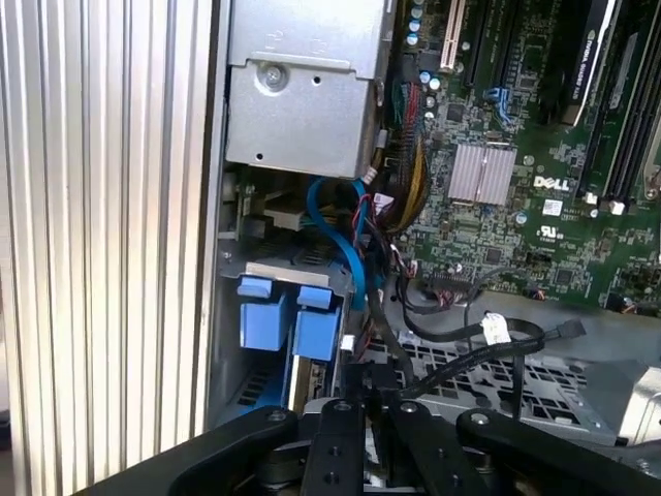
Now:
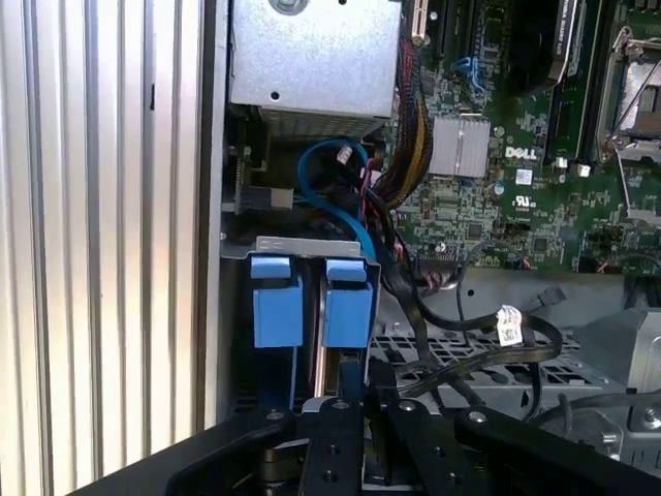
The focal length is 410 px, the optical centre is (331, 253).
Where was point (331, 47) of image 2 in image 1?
[306, 118]
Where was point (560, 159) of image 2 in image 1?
[589, 195]
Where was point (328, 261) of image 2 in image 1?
[303, 288]
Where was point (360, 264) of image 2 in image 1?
[328, 293]
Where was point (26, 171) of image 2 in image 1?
[116, 169]
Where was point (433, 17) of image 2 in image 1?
[465, 47]
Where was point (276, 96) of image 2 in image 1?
[260, 157]
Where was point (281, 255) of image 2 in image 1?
[265, 278]
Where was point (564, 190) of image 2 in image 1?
[597, 224]
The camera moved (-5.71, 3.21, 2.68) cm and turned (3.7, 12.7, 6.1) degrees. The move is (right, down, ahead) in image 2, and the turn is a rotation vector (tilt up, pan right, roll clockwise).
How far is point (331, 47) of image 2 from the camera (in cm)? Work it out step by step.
Same point in image 1: (306, 118)
Lens distortion: small
Corrected for the turn = (306, 118) rotated by (-3.7, -12.7, -6.1) degrees = (200, 150)
Parallax in x = 200 - 331 = -131 px
Pixels from centre = 200 - 331 = -131 px
Depth = (focal length × move right - pixels from centre × move ahead) / parallax = (410 × (-5.71) - (-131) × 2.68) / (-131) = (-2341.1 - (-351.08)) / (-131) = -1990.02 / (-131) = 15.2 cm
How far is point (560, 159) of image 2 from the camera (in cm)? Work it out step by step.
Same point in image 1: (589, 195)
Lens distortion: small
Corrected for the turn = (589, 195) rotated by (-3.7, -12.7, -6.1) degrees = (469, 207)
Parallax in x = 469 - 560 = -91 px
Pixels from centre = 469 - 331 = 138 px
Depth = (focal length × move right - pixels from centre × move ahead) / parallax = (410 × (-5.71) - 138 × 2.68) / (-91) = (-2341.1 - 369.84) / (-91) = -2710.94 / (-91) = 29.8 cm
